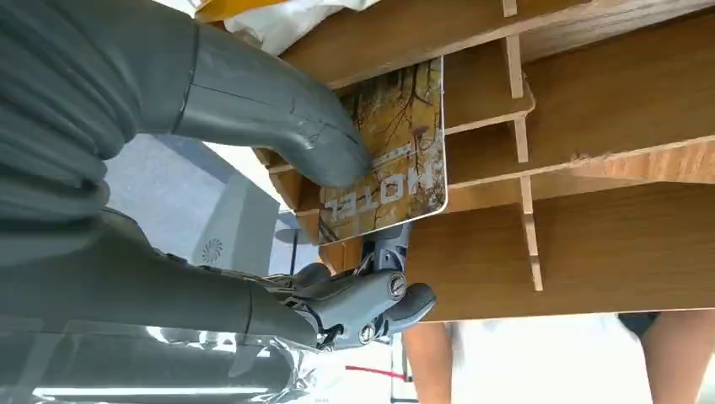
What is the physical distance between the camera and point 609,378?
659 millimetres

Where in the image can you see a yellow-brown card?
[396,151]

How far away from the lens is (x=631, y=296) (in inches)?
6.52

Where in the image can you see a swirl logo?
(212, 250)

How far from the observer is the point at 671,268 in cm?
16.4

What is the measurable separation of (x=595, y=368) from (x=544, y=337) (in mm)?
98

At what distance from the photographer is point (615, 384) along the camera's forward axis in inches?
25.85

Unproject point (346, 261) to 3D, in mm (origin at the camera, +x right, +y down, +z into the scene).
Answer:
(-6, 33, 209)

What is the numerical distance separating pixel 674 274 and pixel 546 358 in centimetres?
61.4

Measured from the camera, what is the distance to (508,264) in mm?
192

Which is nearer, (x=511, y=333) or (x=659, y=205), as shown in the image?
(x=659, y=205)

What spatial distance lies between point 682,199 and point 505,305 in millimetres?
99

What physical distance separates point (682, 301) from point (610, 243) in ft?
0.117

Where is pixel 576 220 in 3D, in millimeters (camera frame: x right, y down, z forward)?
(114, 9, 189)

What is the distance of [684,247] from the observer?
0.544 feet

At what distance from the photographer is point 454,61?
139 millimetres

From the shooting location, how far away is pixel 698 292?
15.7 centimetres

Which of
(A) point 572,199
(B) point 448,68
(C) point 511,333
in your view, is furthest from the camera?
(C) point 511,333

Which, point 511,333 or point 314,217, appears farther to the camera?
point 511,333
